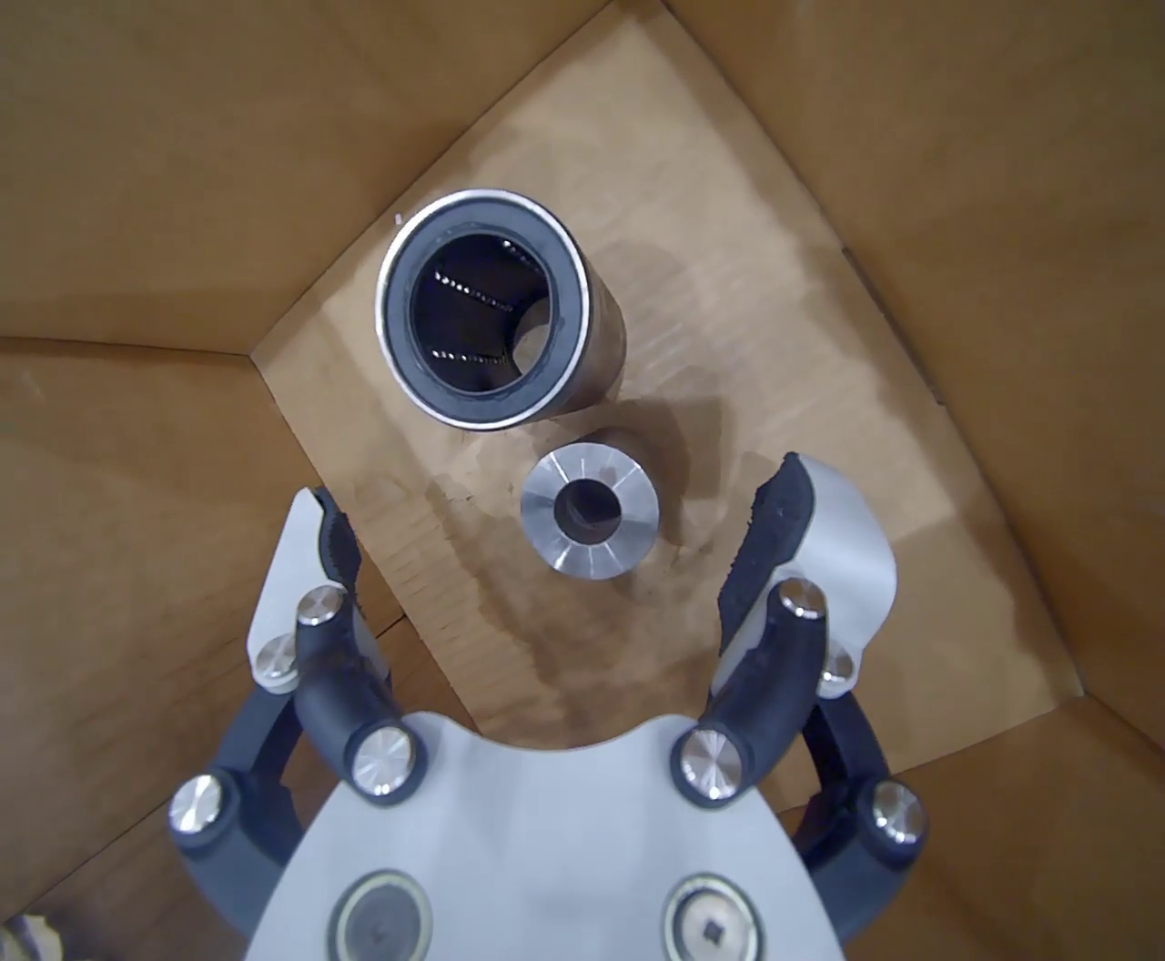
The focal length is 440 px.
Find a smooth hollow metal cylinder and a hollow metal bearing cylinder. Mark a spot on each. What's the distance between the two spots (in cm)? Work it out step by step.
Smooth hollow metal cylinder: pixel (601, 535), depth ≈ 11.7 cm
Hollow metal bearing cylinder: pixel (499, 328), depth ≈ 14.8 cm
Offset across the image ≈ 7.2 cm
Depth offset = 14.8 - 11.7 = 3.1 cm
Straight-line distance = sqrt(offset across the image^2 + depth offset^2) = sqrt(7.2^2 + 3.1^2) = 7.8 cm
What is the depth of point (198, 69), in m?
0.091
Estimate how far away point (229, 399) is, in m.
0.178
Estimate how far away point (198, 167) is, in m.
0.113
